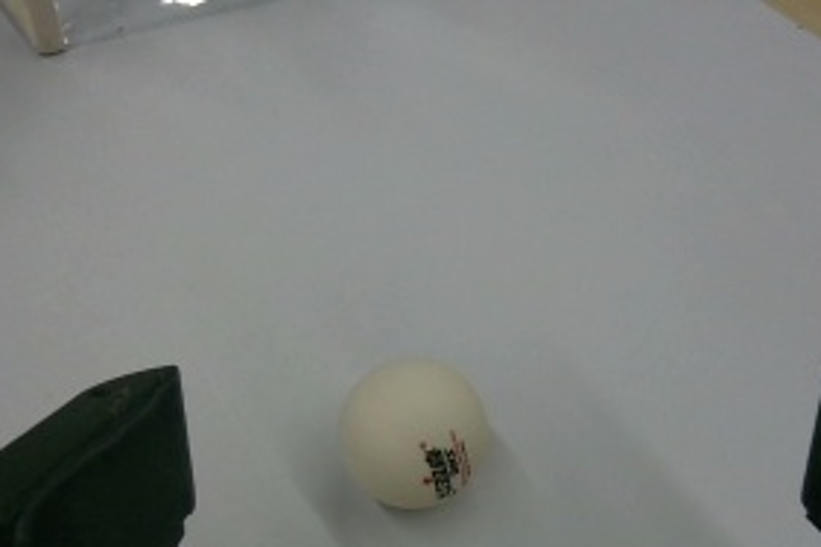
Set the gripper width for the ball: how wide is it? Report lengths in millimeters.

38 millimeters

